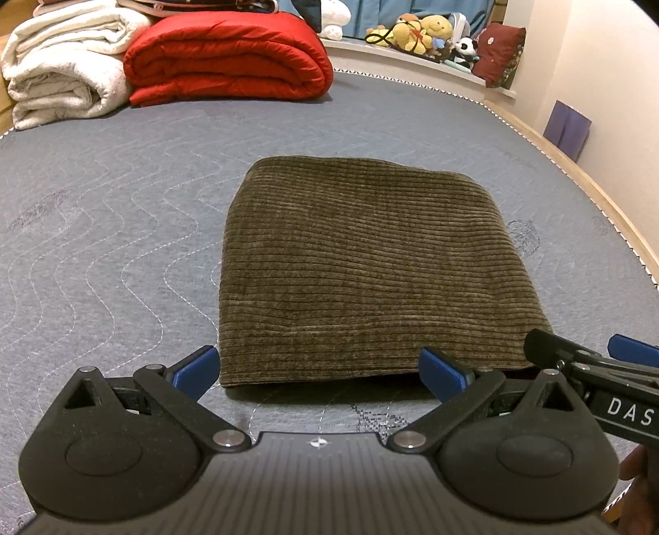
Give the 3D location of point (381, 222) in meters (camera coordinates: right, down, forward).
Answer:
(0.057, -0.054, 0.290)

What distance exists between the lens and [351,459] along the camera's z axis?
5.6 cm

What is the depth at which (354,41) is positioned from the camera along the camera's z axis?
117.4cm

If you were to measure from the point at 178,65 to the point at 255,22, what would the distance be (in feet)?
0.779

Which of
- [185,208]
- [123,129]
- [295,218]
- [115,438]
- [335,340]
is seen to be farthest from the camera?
[123,129]

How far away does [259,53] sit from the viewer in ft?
2.062

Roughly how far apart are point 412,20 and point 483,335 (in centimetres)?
171.5

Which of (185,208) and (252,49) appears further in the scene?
(252,49)

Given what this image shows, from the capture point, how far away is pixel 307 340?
8.30 inches

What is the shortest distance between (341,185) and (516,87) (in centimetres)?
158.0

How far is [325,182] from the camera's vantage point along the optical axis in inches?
12.31

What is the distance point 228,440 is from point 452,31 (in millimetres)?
1819

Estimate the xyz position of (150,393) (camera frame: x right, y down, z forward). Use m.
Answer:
(-0.050, 0.033, 0.075)

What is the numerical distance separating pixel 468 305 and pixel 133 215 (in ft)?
1.341

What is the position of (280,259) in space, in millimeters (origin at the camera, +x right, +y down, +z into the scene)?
(-33, -15, 241)

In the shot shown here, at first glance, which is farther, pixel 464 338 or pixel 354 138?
pixel 354 138

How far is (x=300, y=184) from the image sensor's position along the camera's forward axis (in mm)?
304

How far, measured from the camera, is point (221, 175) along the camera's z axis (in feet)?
1.444

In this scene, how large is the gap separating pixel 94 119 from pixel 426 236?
3.058 feet

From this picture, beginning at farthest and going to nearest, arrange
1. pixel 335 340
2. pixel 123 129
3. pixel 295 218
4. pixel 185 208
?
pixel 123 129 > pixel 185 208 > pixel 295 218 > pixel 335 340

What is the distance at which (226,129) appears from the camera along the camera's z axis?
57.3 centimetres

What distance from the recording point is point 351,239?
267 millimetres
